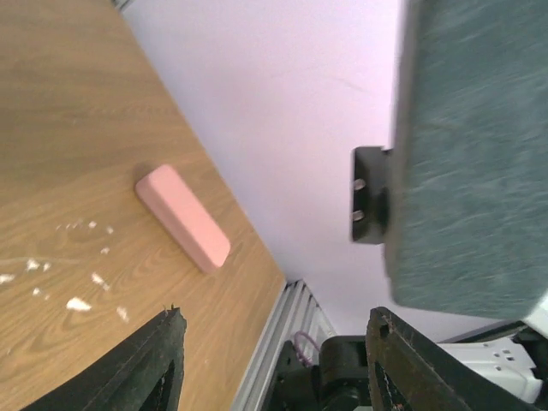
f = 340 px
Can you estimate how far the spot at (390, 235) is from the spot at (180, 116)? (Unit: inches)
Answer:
The distance is about 22.9 in.
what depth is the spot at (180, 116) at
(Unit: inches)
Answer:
Looks like 25.8 in.
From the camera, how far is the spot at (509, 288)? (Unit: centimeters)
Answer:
Depth: 15.7 cm.
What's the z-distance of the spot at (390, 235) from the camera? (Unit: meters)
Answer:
The camera is 0.161 m from the spot at (390, 235).
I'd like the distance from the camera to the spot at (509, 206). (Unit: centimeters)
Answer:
About 13.4 cm.
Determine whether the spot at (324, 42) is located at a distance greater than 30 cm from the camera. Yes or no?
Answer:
Yes
